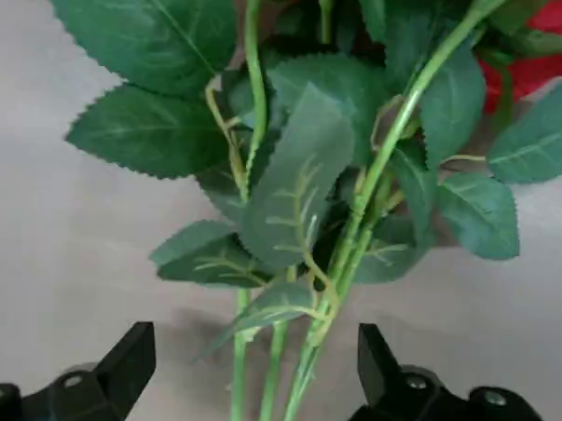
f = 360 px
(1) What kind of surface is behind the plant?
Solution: A plain, light greyish surface
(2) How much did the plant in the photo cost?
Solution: Can't tell from the photo
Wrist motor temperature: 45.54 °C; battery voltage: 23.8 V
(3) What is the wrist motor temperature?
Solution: The wrist motor temperature is 45.54 °C.
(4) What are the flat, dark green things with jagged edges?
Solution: Leaves
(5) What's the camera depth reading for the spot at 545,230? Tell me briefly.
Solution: The distance between the lens and the spot at 545,230 is 0.175 m.
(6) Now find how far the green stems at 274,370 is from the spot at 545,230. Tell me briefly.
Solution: Going straight from the spot at 545,230 to the green stems at 274,370 covers 0.147 m.
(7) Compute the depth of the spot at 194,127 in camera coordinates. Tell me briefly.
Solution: The distance from the camera to the spot at 194,127 is 0.108 m.
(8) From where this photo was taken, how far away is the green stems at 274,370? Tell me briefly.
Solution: The range from the camera to the green stems at 274,370 is 0.172 m.
